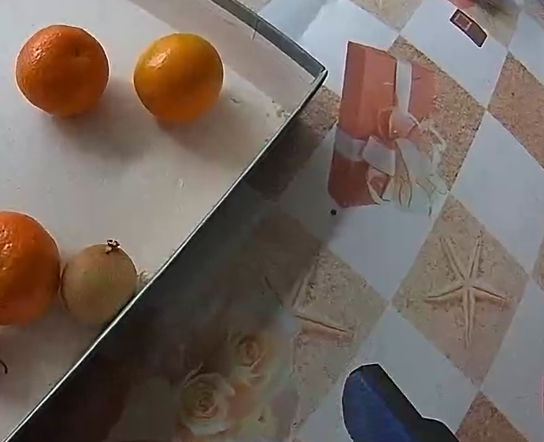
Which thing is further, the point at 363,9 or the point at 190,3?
the point at 363,9

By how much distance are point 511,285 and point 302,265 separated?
0.114 m

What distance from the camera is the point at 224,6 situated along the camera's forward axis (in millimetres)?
187

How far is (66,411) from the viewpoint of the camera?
14.8 centimetres

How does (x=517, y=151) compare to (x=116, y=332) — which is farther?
(x=517, y=151)

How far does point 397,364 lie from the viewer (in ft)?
0.625

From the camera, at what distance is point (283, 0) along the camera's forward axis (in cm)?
23.6

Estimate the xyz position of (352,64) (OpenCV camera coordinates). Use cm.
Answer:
(4.3, -7.6, 23.2)

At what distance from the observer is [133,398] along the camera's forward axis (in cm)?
15.7

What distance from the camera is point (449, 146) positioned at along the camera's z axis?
0.234 metres

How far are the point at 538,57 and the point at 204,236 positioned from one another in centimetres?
26.9

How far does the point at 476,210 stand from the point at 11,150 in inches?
8.39

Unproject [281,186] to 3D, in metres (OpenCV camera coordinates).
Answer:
(0.004, -0.014, 0.199)

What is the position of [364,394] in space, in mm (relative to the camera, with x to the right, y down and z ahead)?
(23, 39, 105)

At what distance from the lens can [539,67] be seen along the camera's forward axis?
286 millimetres

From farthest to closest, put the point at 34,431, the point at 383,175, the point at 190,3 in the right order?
the point at 383,175 > the point at 190,3 > the point at 34,431

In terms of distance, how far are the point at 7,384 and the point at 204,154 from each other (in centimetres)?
11.6

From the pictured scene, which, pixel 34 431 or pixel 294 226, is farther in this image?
pixel 294 226

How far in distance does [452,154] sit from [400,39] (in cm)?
6.8

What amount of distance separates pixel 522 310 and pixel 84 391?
0.203 meters

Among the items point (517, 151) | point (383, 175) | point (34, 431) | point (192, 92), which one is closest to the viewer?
point (34, 431)

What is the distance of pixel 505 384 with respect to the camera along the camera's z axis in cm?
20.4

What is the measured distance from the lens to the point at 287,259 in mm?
190
